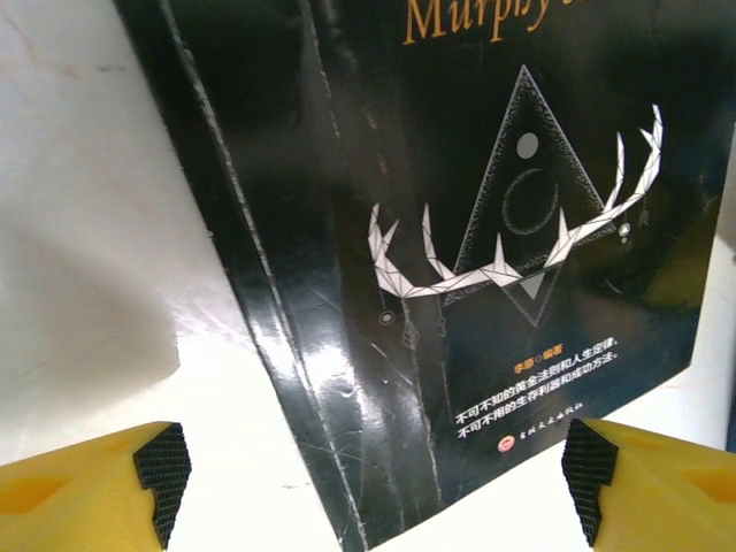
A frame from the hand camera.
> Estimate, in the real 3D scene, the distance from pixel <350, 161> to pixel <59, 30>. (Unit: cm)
The distance is about 5 cm.
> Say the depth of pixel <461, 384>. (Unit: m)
Roughly 0.14 m from the viewpoint.
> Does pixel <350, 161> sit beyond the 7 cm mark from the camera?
Yep.
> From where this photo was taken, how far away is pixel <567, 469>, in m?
0.09 m.
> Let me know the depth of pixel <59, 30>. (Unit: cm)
It's roughly 8 cm from the lens.
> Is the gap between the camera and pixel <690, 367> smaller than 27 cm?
Yep.
